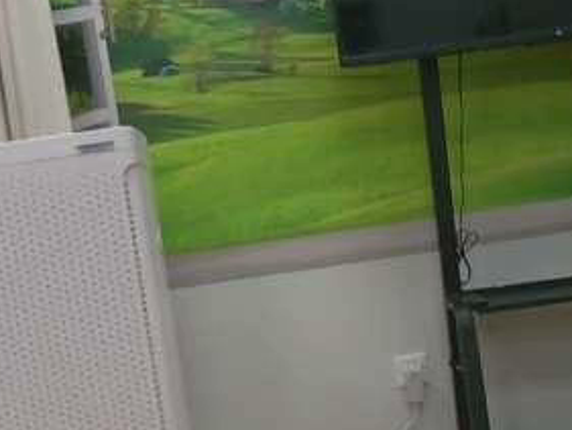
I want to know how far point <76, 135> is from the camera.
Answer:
4.9 ft
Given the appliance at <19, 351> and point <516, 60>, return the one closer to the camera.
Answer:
The appliance at <19, 351>
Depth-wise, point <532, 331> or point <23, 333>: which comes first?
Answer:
Point <23, 333>
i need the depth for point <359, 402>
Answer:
6.8 ft
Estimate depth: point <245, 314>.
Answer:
6.7 ft
